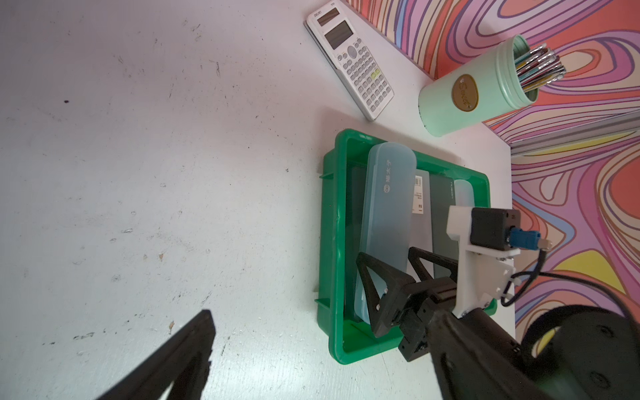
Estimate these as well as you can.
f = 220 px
Prompt: Length of the straight line joining point (175,31) and the green box at (332,225)?
[A] 40.5 centimetres
[B] 26.1 centimetres
[C] 16.8 centimetres
Response: B

Prompt: Would you say point (175,31) or point (539,101) is farther from the camera?
[A] point (539,101)
[B] point (175,31)
Response: A

Prompt: Please report the distance between the lens and the green box at (332,225).
[A] 55.4 centimetres
[B] 25.7 centimetres
Response: B

Prompt: Which is closer to the camera if you compare point (70,25) and point (148,376)?
[A] point (148,376)
[B] point (70,25)
Response: A

Prompt: dist point (270,369) to point (241,253)?
[A] 4.3 centimetres
[B] 2.5 centimetres
[C] 12.9 centimetres
[D] 7.4 centimetres
Response: C

